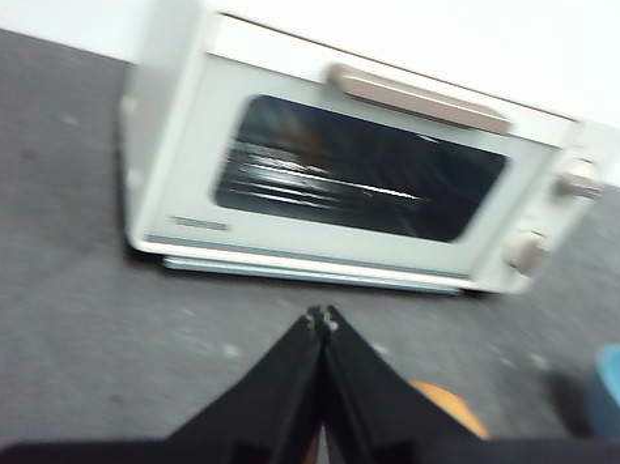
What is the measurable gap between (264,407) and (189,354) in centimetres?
31.6

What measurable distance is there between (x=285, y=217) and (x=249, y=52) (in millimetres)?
133

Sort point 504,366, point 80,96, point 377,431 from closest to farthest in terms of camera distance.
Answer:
1. point 377,431
2. point 504,366
3. point 80,96

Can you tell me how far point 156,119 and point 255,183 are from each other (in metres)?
0.078

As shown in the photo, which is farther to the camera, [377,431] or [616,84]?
[616,84]

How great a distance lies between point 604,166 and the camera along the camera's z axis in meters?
0.487

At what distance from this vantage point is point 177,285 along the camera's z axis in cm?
44.1

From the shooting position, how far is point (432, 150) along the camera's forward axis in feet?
1.425

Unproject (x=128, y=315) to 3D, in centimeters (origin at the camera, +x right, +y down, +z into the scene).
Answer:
(-12.0, 5.5, 39.9)

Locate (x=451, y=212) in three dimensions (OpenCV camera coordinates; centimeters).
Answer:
(11.5, -1.6, 48.1)

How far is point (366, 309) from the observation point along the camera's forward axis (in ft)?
1.654

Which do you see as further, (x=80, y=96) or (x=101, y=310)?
(x=80, y=96)

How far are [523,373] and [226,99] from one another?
0.345 m

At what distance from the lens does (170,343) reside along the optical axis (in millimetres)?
392

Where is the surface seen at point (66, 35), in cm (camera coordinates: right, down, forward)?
(-29.2, -23.6, 71.2)

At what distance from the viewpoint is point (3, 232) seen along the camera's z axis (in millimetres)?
420

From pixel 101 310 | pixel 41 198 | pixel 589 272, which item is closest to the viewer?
pixel 101 310

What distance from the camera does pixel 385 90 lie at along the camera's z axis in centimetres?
35.6

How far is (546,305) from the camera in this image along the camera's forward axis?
0.634m

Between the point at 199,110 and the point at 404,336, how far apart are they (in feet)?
0.837

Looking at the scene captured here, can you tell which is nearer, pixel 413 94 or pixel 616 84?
pixel 413 94

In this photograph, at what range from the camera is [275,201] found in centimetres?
42.6

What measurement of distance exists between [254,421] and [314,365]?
22 millimetres
